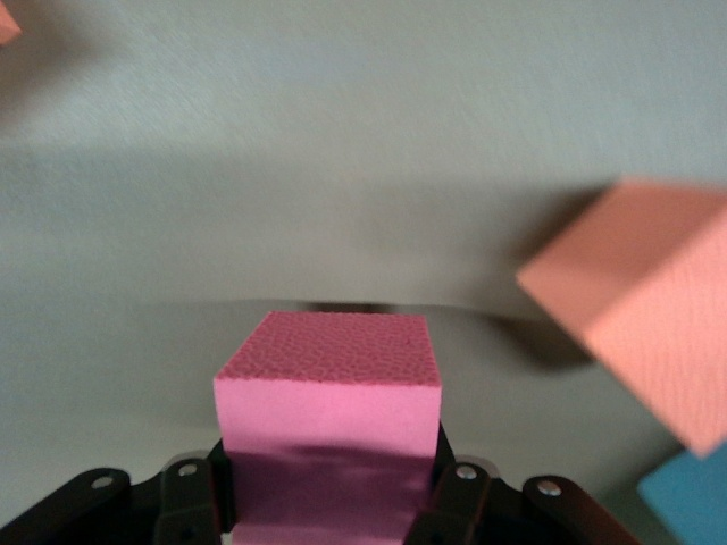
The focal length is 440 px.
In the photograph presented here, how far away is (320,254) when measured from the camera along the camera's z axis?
0.610 feet

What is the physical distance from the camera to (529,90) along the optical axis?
16.8cm

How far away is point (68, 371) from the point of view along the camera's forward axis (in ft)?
0.661

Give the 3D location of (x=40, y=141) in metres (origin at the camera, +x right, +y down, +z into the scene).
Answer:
(-0.130, -0.054, 0.174)

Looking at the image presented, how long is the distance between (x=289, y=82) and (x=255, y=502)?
0.145m

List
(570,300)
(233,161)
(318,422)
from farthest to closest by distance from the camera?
1. (233,161)
2. (570,300)
3. (318,422)

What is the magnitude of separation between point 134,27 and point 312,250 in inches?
4.19

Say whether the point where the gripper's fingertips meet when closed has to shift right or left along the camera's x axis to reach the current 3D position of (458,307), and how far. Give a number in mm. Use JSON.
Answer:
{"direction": "right", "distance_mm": 50}

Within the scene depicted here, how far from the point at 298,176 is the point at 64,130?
0.094 metres

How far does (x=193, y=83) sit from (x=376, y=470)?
15.2cm

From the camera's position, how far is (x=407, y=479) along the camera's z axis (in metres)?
0.116

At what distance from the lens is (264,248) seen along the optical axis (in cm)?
18.5

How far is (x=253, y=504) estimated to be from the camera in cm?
12.1

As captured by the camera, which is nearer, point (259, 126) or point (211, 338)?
point (259, 126)

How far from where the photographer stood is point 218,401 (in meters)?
0.114

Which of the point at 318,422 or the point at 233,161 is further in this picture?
the point at 233,161

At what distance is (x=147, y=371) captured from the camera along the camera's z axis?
7.92 inches

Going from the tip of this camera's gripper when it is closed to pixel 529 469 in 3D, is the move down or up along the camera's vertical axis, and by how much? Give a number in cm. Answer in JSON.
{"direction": "down", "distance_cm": 3.2}

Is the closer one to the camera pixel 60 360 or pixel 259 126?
pixel 259 126

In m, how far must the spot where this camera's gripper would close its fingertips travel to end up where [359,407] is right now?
0.061

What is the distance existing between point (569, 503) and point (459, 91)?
141 mm

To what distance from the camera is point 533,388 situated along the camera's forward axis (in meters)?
0.203

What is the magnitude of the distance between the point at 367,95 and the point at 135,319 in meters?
0.138

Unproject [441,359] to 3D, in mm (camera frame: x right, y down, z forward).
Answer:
(34, 37, 199)

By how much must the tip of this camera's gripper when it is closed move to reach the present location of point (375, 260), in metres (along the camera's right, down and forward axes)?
(0.014, -0.069, 0.022)

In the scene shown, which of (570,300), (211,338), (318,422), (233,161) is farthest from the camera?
(211,338)

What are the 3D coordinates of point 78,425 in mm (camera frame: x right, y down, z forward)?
(-138, 71, 209)
